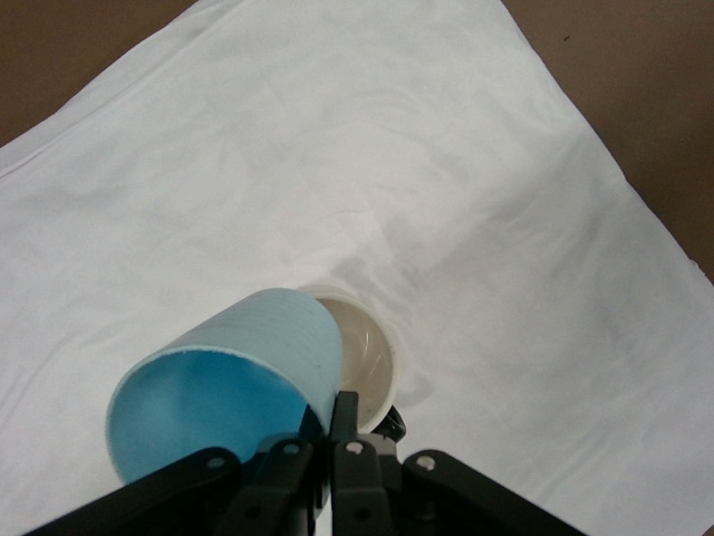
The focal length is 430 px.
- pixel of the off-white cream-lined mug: [366, 356]
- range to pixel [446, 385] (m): 0.34
